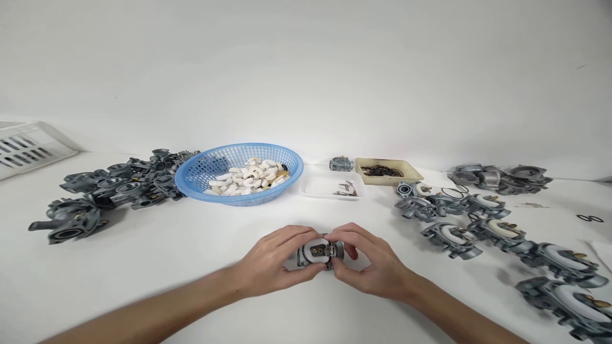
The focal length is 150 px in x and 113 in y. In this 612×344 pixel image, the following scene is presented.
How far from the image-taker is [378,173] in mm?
496

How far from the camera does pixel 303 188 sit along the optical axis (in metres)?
0.425

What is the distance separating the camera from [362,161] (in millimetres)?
500

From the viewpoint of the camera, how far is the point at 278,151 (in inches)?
17.96

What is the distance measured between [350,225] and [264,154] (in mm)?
372

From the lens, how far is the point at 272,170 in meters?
0.436

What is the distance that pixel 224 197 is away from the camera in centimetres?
27.5

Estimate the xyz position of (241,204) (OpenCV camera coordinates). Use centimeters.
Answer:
(-14.0, 9.7, 32.7)

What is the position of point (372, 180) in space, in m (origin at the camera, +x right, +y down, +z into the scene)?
(0.192, 0.036, 0.423)

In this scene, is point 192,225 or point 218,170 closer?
point 192,225

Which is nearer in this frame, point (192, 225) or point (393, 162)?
point (192, 225)

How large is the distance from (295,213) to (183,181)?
0.251m

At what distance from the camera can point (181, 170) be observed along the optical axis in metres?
0.322

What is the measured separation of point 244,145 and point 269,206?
0.863 feet

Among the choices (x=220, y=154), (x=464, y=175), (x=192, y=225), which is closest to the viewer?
(x=192, y=225)

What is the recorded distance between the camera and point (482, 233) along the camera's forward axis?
1.021ft

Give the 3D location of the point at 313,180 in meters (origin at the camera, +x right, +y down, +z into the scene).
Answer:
(0.027, 0.040, 0.454)

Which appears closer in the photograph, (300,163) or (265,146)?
(300,163)

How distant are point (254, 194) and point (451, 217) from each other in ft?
1.596

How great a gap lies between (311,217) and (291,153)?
0.753 ft

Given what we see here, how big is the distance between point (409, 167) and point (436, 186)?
0.117 meters

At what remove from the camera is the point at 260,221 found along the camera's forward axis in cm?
32.8

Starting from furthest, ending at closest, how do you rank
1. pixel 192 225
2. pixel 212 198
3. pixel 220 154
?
1. pixel 220 154
2. pixel 192 225
3. pixel 212 198
